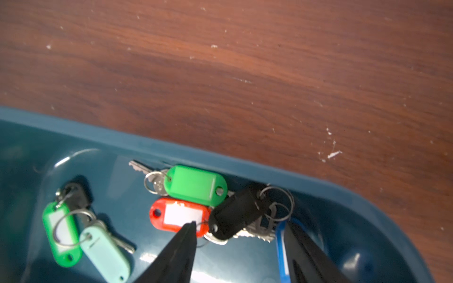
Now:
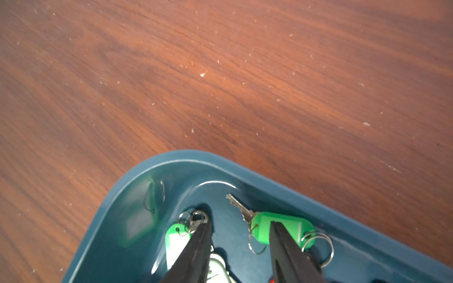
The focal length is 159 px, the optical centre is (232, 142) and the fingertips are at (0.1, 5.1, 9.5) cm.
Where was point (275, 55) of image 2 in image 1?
[117, 3]
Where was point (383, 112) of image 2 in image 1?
[227, 29]
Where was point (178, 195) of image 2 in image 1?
[45, 174]
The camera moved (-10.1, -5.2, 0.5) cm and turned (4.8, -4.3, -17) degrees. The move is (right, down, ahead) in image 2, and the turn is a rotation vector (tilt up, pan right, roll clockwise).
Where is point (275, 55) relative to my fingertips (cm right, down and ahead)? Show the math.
In image 1: (117, 3)
Lens distortion: small
Without the rotation = (117, 3) rotated by (-4.8, 4.3, 17) degrees = (179, 7)
Disparity in x = 179 - 275 = -96 px
Pixels from centre = 179 - 232 = -53 px
Depth = (focal length · move right - pixels from centre · move ahead) / disparity = (159 · (-10.1) - (-53) · 0.5) / (-96) = (-1605.9 - (-26.5)) / (-96) = -1579.4 / (-96) = 16.5 cm
Right of the camera ≈ 4.5 cm
Down from the camera ≈ -8.4 cm
From the fingertips = (right, down, depth) - fingertips = (4.5, -8.4, 16.5) - (0.1, 5.1, 9.5) = (4.4, -13.5, 7.0) cm
Between the fingers? no
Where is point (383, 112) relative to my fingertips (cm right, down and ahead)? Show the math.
In image 1: (227, 29)
Lens distortion: small
Without the rotation = (227, 29) rotated by (-4.8, 4.3, 17) degrees = (269, 52)
Disparity in x = 269 - 383 = -114 px
Pixels from centre = 269 - 232 = 37 px
Depth = (focal length · move right - pixels from centre · move ahead) / disparity = (159 · (-10.1) - 37 · 0.5) / (-114) = (-1605.9 - 18.5) / (-114) = -1624.4 / (-114) = 14.2 cm
Right of the camera ≈ 13.5 cm
Down from the camera ≈ -2.5 cm
From the fingertips = (right, down, depth) - fingertips = (13.5, -2.5, 14.2) - (0.1, 5.1, 9.5) = (13.4, -7.6, 4.7) cm
Between the fingers? no
